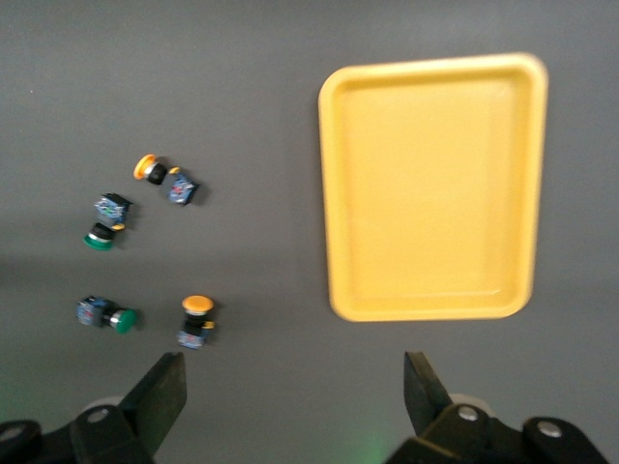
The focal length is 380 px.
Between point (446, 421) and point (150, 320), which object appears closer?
point (446, 421)

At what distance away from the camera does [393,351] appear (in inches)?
22.34

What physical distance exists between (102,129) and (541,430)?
58.8 centimetres

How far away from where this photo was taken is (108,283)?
0.584m

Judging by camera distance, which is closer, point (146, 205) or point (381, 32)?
point (381, 32)

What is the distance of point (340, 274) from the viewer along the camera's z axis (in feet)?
1.695

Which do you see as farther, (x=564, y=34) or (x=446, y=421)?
(x=564, y=34)

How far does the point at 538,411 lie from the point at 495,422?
596 millimetres

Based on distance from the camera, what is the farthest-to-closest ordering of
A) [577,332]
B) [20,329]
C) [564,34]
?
[20,329] → [577,332] → [564,34]

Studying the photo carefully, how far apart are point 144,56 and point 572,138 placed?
56.2 centimetres

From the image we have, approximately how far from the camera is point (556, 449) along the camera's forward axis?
8.8cm

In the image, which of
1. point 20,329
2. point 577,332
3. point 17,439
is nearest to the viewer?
point 17,439

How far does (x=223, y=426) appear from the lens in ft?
2.080

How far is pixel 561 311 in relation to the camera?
20.75 inches

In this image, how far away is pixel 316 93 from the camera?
1.581 ft

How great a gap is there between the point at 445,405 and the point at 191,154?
48.4 cm

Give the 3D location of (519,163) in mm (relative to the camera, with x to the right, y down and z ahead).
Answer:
(261, -88, 468)

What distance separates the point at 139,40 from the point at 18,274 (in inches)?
16.36

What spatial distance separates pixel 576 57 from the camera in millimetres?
444

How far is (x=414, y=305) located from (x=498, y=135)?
251 mm

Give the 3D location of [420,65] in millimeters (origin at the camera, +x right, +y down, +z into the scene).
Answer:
(127, -199, 439)

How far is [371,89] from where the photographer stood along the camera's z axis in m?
0.471

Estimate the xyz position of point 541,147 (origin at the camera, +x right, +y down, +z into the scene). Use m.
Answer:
(0.276, -0.104, 0.448)
